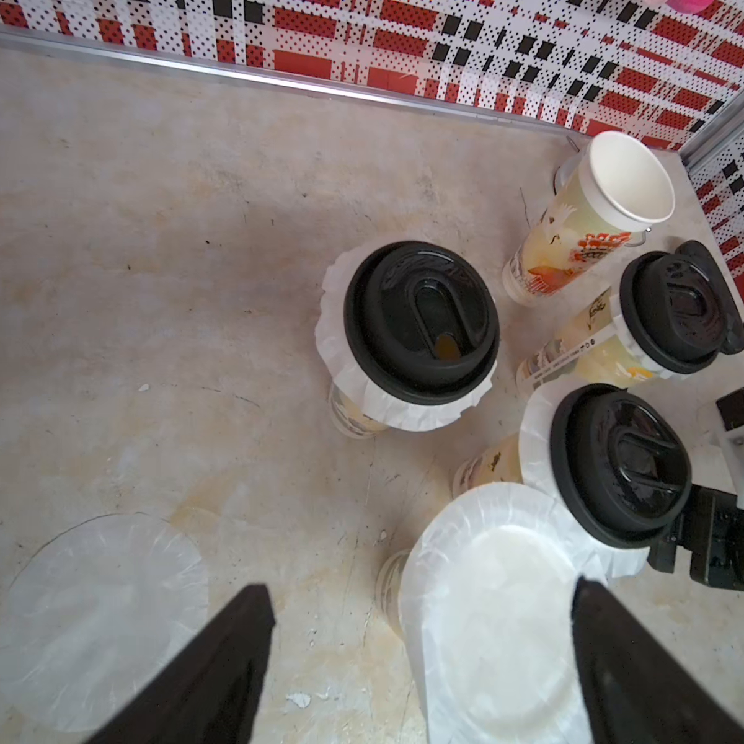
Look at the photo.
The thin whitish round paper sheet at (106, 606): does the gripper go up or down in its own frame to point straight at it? down
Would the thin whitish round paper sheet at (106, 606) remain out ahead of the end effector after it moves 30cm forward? no
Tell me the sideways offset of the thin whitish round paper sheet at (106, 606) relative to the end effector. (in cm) 21.0cm to the left
